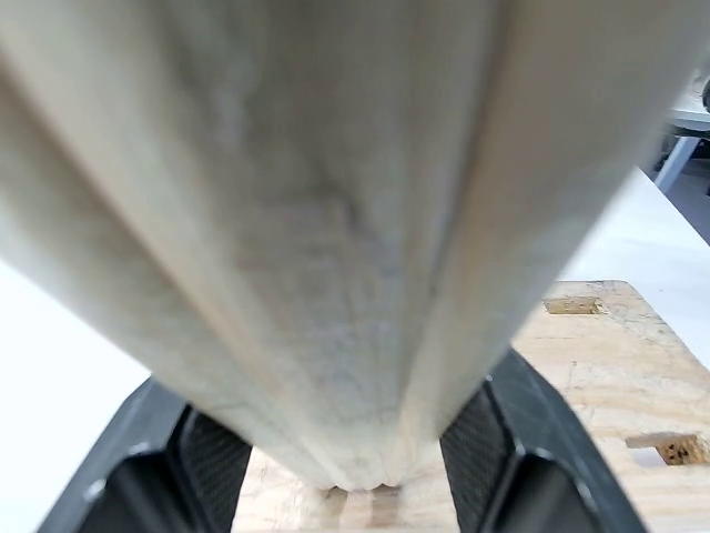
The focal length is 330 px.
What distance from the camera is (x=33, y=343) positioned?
0.674ft

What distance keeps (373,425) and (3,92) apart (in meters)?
0.07

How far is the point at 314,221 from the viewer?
37 millimetres

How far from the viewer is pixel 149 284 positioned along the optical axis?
0.04m

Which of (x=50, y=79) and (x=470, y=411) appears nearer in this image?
(x=50, y=79)

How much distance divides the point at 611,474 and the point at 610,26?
0.06m

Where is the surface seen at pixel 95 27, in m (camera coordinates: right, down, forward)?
(-0.022, -0.022, 0.028)

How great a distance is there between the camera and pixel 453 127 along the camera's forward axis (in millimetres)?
32

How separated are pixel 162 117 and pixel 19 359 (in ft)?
0.83

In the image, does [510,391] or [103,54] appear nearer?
[103,54]

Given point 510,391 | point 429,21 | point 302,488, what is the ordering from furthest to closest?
1. point 302,488
2. point 510,391
3. point 429,21

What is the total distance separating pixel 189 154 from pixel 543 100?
0.03 metres

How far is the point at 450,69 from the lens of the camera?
0.098ft

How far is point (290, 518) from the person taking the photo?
10.1 cm

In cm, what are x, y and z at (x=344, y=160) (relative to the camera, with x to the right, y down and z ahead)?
(-0.1, -1.2, 3.3)

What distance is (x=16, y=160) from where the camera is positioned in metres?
0.03

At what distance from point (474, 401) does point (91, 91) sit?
0.07 m

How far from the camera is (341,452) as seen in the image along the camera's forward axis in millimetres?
76

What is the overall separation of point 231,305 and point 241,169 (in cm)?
1.9

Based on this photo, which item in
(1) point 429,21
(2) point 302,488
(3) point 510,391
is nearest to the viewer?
(1) point 429,21

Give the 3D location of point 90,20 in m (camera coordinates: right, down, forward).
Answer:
(-0.023, -0.022, 0.028)

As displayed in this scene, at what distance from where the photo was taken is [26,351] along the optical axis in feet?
0.66

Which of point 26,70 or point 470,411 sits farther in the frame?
point 470,411
